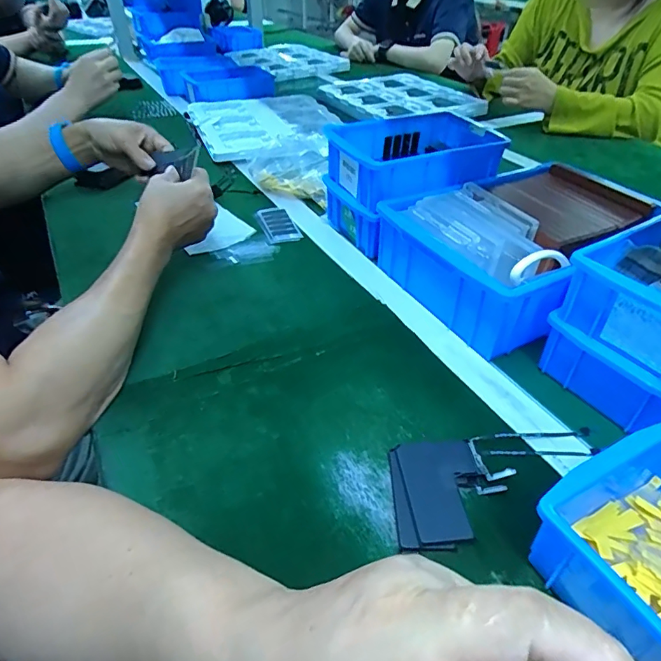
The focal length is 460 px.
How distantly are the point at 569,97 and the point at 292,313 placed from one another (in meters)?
0.85

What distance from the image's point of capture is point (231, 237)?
614mm

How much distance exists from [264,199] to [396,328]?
34.5cm

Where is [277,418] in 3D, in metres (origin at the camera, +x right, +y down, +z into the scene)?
(-0.044, 0.073, 0.381)

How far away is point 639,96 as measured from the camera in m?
1.01

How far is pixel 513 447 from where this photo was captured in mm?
359

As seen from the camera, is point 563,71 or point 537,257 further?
point 563,71

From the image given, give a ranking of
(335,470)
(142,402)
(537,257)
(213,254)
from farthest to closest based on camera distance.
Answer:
(213,254) → (537,257) → (142,402) → (335,470)

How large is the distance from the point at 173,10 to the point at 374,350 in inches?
65.93

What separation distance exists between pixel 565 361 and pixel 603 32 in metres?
1.09

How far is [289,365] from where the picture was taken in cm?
42.9

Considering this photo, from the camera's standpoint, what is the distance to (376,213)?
54.0 centimetres

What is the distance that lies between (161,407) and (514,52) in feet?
4.49

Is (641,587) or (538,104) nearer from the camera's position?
(641,587)

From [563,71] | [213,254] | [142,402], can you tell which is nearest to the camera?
[142,402]

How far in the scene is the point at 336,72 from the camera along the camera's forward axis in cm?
147.5

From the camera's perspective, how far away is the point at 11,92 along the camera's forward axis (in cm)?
105.2

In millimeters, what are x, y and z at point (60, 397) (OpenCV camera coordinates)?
(-194, 48, 332)

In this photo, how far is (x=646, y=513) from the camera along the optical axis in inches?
11.74

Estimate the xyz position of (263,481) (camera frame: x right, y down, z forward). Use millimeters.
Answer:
(-48, 110, 336)

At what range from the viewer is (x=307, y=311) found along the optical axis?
491 mm

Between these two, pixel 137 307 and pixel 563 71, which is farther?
pixel 563 71

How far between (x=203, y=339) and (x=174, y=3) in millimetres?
1620
